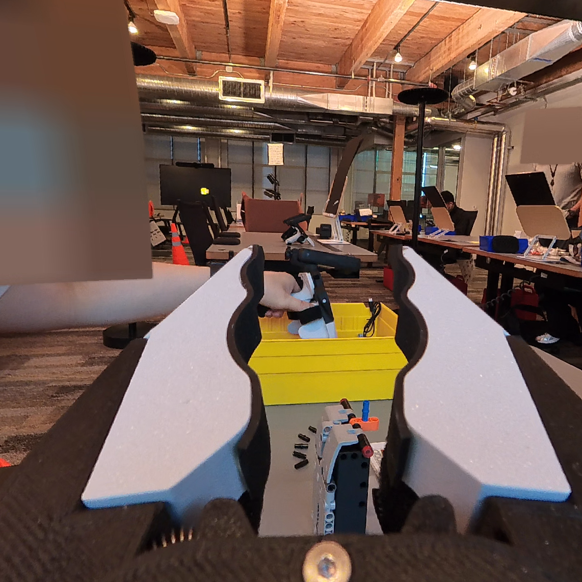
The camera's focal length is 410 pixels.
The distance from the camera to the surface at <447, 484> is 64 mm.
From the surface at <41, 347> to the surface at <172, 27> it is 4140 mm.
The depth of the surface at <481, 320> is 93 mm.
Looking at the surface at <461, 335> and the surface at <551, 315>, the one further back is the surface at <551, 315>.
